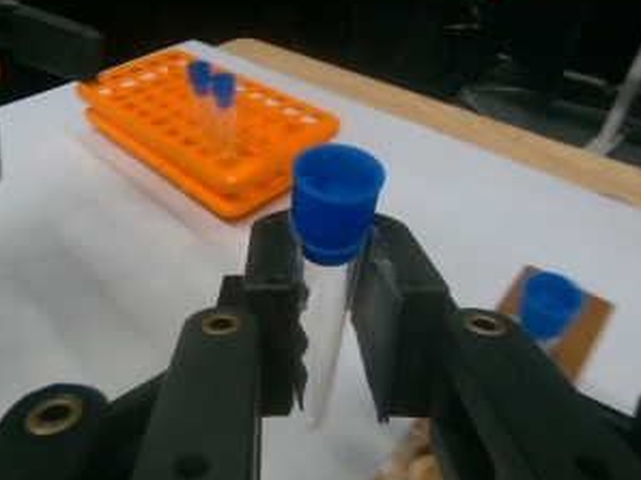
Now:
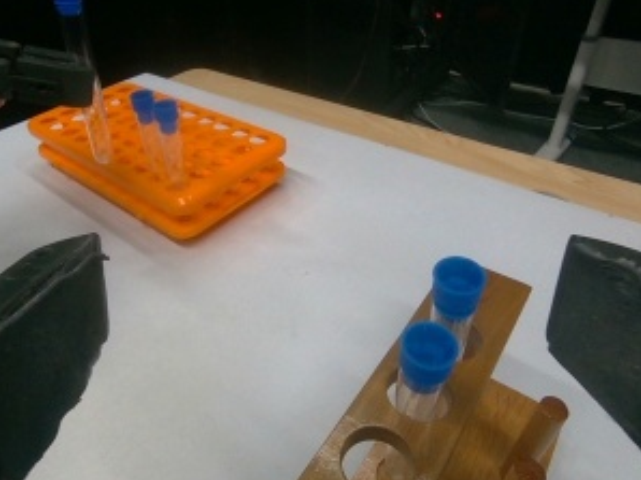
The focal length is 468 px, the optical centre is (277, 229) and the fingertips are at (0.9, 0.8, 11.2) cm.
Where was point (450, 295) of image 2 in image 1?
[541, 315]
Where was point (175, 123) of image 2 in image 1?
[232, 98]
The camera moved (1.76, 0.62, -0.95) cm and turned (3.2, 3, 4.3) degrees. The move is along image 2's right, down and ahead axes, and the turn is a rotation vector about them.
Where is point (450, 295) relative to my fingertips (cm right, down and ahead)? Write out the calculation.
Match in image 1: (541, 315)
Lens distortion: small
With the camera's turn undone = (541, 315) rotated by (-3.2, -3, -4.3) degrees = (519, 321)
Shift in x = 519 - 450 = 69 px
Pixels from centre = 519 - 277 = 242 px
Depth = (focal length × move right - pixels from centre × move ahead) / shift = (468 × 1.76 - 242 × (-0.95)) / 69 = (823.68 - (-229.9)) / 69 = 1053.58 / 69 = 15.3 cm
Right of the camera = (x - centre x) × depth / focal length = (450 - 277) × 15.3 / 468 = 5.7 cm
Down from the camera = (y - centre y) × depth / focal length = (295 - 229) × 15.3 / 468 = 2.2 cm
From the fingertips = (right, down, depth) - fingertips = (5.7, 2.2, 15.3) - (0.9, 0.8, 11.2) = (4.8, 1.4, 4.1) cm
Is that point where the fingertips would close? no
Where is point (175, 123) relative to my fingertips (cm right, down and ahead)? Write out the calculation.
Match in image 1: (232, 98)
Lens distortion: small
With the camera's turn undone = (232, 98) rotated by (-3.2, -3, -4.3) degrees = (199, 130)
Shift in x = 199 - 175 = 24 px
Pixels from centre = 199 - 277 = -78 px
Depth = (focal length × move right - pixels from centre × move ahead) / shift = (468 × 1.76 - (-78) × (-0.95)) / 24 = (823.68 - 74.1) / 24 = 749.58 / 24 = 31.2 cm
Right of the camera = (x - centre x) × depth / focal length = (175 - 277) × 31.2 / 468 = -6.8 cm
Down from the camera = (y - centre y) × depth / focal length = (123 - 229) × 31.2 / 468 = -7.1 cm
From the fingertips = (right, down, depth) - fingertips = (-6.8, -7.1, 31.2) - (0.9, 0.8, 11.2) = (-7.7, -7.9, 20.0) cm
Is that point where the fingertips would close? no
